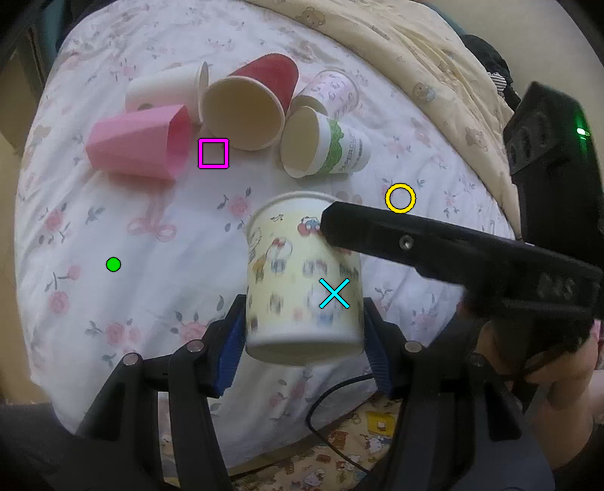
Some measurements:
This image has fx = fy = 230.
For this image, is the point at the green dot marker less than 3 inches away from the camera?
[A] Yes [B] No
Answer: [B]
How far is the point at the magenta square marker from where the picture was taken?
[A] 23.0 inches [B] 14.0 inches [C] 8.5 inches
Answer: [C]
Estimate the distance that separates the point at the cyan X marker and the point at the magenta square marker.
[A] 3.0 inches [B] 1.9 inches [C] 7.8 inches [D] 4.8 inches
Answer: [C]
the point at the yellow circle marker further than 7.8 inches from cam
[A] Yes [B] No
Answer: [A]
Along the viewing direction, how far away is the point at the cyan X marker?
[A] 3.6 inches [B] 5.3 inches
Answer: [A]
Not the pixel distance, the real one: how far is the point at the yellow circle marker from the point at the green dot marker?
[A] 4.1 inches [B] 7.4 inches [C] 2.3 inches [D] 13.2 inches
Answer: [D]
